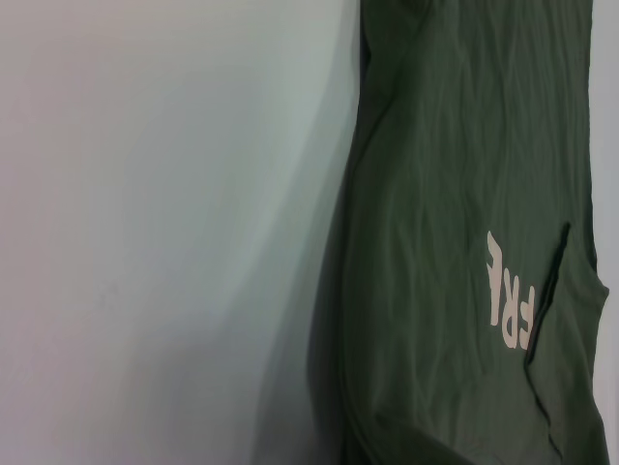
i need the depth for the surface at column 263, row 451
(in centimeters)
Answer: Around 18.3 centimeters.
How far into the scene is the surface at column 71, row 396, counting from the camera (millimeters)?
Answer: Around 131 millimeters.
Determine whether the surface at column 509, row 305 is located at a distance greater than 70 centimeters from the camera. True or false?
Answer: false
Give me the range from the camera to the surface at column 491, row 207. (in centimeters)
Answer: Around 36.8 centimeters.
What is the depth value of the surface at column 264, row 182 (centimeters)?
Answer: It's 19.0 centimeters away.
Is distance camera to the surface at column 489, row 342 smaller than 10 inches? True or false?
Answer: false
